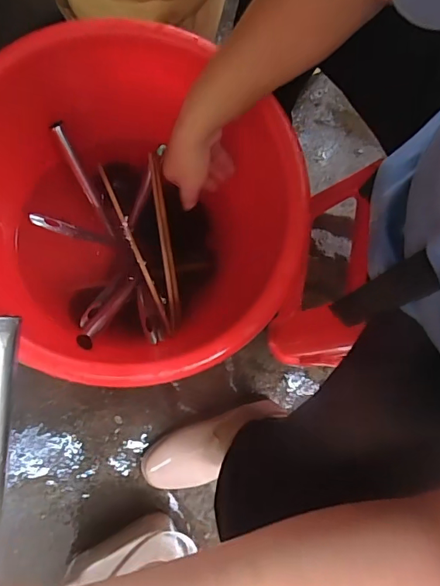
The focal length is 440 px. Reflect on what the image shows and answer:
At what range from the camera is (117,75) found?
0.507m

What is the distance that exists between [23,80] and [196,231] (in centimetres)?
33.4

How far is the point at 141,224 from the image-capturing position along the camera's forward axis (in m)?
0.700

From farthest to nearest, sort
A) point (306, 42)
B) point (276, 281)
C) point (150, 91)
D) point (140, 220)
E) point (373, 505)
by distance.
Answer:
point (140, 220) → point (150, 91) → point (276, 281) → point (306, 42) → point (373, 505)

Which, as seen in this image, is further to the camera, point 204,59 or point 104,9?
point 104,9

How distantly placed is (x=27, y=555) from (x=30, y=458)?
0.147 meters

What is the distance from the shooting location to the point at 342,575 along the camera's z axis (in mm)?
260

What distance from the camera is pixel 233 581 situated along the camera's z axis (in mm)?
256

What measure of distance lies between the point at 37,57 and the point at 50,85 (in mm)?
52

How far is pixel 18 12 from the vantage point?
36.38 inches

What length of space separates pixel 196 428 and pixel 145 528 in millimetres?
172

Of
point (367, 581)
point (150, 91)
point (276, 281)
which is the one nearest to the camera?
point (367, 581)

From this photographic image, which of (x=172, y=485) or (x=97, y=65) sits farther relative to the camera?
(x=172, y=485)

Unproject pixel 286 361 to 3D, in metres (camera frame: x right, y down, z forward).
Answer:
(0.110, 0.113, 0.793)

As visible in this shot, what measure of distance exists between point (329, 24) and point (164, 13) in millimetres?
317

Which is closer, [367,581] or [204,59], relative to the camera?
[367,581]

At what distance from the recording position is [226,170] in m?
0.579

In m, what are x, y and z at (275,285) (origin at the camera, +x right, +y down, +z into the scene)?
(0.052, -0.009, 0.449)

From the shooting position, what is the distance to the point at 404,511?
0.943 feet

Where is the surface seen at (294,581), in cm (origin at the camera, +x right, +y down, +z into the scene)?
(3.8, 15.5, 25.8)

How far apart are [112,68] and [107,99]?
0.054 metres

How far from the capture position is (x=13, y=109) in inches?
18.69

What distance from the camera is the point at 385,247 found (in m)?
0.410
